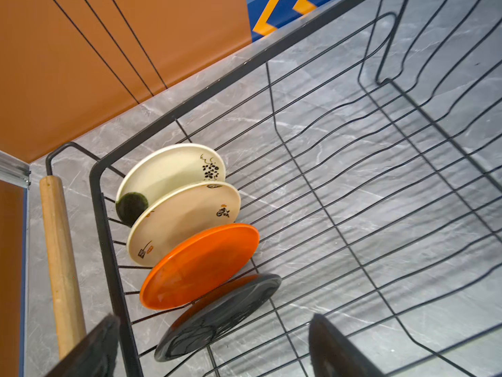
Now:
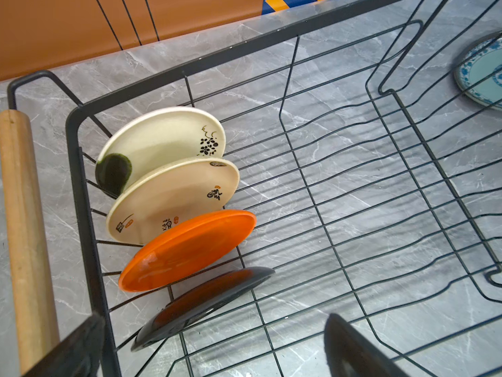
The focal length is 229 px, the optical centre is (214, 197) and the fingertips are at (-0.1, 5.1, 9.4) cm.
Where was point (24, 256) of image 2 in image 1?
[60, 282]
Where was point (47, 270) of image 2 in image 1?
[76, 291]
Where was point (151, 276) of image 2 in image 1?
[173, 294]
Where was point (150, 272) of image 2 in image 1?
[169, 289]
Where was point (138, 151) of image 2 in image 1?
[150, 187]
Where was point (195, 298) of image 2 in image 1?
[202, 306]
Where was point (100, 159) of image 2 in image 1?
[117, 200]
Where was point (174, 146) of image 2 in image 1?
[180, 177]
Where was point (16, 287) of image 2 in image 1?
[55, 305]
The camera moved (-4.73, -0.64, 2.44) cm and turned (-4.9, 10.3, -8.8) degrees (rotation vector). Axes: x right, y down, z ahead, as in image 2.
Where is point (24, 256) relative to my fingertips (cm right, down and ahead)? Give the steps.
In image 1: (60, 282)
Lens distortion: small
Corrected for the turn = (60, 282) rotated by (4.9, -10.3, 8.8) degrees = (-15, 241)
Parallax in x = -15 − 24 = -39 px
Pixels from centre = -15 − 214 = -229 px
Depth = (focal length × move right − pixels from centre × move ahead) / parallax = (229 × (-4.73) − (-229) × 2.44) / (-39) = (-1083.17 − (-558.76)) / (-39) = -524.41 / (-39) = 13.4 cm
Right of the camera ≈ -11.1 cm
Down from the camera ≈ 3.2 cm
From the fingertips = (right, down, depth) − fingertips = (-11.1, 3.2, 13.4) − (-0.1, 5.1, 9.4) = (-11.0, -1.9, 4.0) cm
If I closed now, would that point be between the fingertips? no
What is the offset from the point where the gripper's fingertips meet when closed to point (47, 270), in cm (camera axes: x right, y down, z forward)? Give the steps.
In image 1: (76, 291)
Lens distortion: small
Corrected for the turn = (76, 291) rotated by (4.9, -10.3, 8.8) degrees = (4, 253)
Parallax in x = 4 − 47 = -43 px
Pixels from centre = 4 − 214 = -210 px
Depth = (focal length × move right − pixels from centre × move ahead) / parallax = (229 × (-4.73) − (-210) × 2.44) / (-43) = (-1083.17 − (-512.4)) / (-43) = -570.77 / (-43) = 13.3 cm
Right of the camera ≈ -9.7 cm
Down from the camera ≈ 3.9 cm
From the fingertips = (right, down, depth) − fingertips = (-9.7, 3.9, 13.3) − (-0.1, 5.1, 9.4) = (-9.6, -1.2, 3.9) cm
If I closed now, would that point be between the fingertips? no
